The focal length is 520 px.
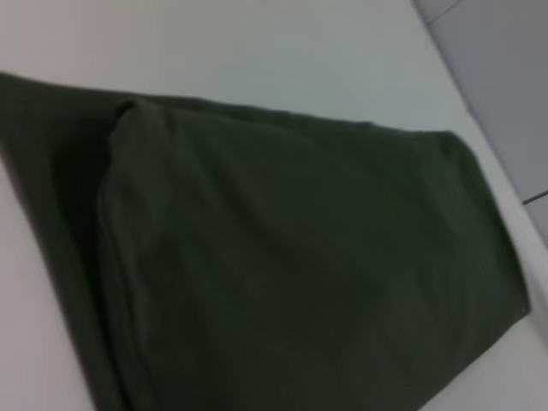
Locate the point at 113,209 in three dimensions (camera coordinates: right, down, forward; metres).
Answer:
(-0.069, 0.000, 0.235)

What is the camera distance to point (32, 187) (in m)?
0.22

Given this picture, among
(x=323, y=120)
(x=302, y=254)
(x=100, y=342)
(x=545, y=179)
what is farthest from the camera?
(x=545, y=179)

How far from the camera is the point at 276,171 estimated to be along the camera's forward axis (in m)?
0.35

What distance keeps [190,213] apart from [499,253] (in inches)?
18.39

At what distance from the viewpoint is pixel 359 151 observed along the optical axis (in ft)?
1.53

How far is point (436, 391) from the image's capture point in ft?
1.22

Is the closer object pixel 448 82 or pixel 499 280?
pixel 499 280

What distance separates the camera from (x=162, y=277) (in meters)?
0.24

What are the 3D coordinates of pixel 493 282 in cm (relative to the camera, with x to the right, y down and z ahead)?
(23.7, 7.8, 55.5)

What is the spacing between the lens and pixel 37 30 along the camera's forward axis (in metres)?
0.26

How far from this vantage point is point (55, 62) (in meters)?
0.26

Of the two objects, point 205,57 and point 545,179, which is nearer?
point 205,57

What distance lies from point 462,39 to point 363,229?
68.0cm

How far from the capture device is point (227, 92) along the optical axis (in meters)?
0.36

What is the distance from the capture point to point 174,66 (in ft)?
1.08

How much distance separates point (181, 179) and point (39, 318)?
0.11 m

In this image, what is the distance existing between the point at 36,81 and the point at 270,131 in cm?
17.1

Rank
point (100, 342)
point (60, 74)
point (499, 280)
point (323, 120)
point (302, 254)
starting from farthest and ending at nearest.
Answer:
point (499, 280)
point (323, 120)
point (302, 254)
point (60, 74)
point (100, 342)

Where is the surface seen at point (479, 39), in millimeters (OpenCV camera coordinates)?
(368, -294, 917)

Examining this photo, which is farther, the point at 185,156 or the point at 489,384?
the point at 489,384

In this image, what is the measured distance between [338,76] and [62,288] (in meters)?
0.40

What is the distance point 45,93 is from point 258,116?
16.1cm
